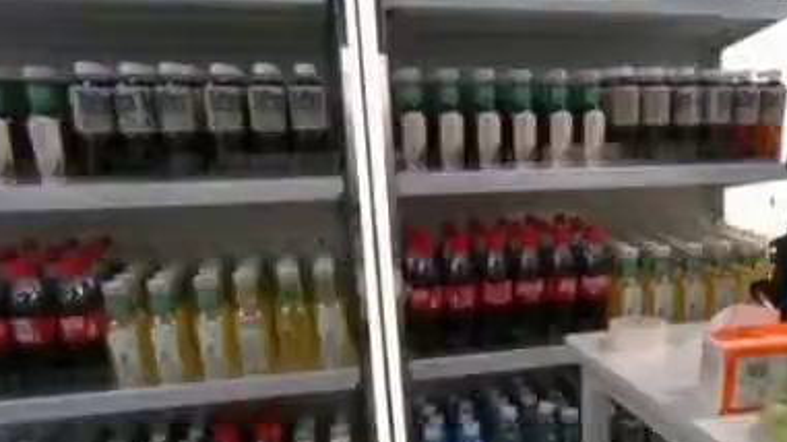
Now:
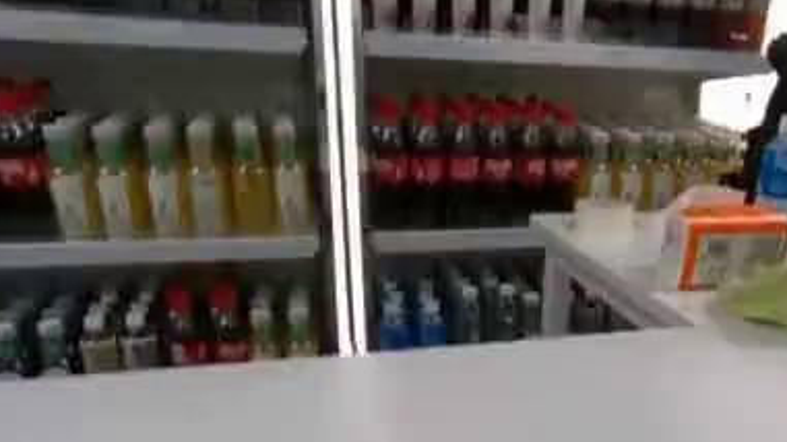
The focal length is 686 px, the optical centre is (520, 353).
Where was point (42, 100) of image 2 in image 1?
[102, 259]
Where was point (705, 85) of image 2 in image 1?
[728, 190]
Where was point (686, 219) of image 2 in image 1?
[722, 344]
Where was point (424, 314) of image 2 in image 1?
[464, 438]
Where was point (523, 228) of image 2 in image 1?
[558, 346]
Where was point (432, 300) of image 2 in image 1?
[472, 422]
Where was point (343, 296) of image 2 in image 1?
[385, 425]
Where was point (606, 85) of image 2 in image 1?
[631, 199]
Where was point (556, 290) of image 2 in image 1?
[595, 408]
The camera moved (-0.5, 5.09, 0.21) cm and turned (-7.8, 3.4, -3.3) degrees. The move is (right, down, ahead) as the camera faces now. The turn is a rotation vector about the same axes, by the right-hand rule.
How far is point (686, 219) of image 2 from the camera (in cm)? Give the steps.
Same point in image 1: (722, 344)
Lens distortion: small
Without the rotation = (722, 344) rotated by (7.8, -3.4, 3.3) degrees = (683, 261)
Disparity in y = 261 - 219 = 42 px
Pixels from centre = 261 - 353 = -92 px
Depth = (focal length * move down - pixels from centre * move ahead) / disparity = (686 * 5.09 - (-92) * 0.21) / 42 = (3491.74 - (-19.32)) / 42 = 3511.06 / 42 = 83.6 cm
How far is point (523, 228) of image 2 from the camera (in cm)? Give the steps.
Same point in image 1: (558, 346)
Lens distortion: small
Without the rotation = (558, 346) rotated by (7.8, -3.4, 3.3) degrees = (520, 253)
Disparity in y = 253 - 228 = 25 px
Pixels from centre = 253 - 353 = -100 px
Depth = (focal length * move down - pixels from centre * move ahead) / disparity = (686 * 5.09 - (-100) * 0.21) / 25 = (3491.74 - (-21)) / 25 = 3512.74 / 25 = 140.5 cm
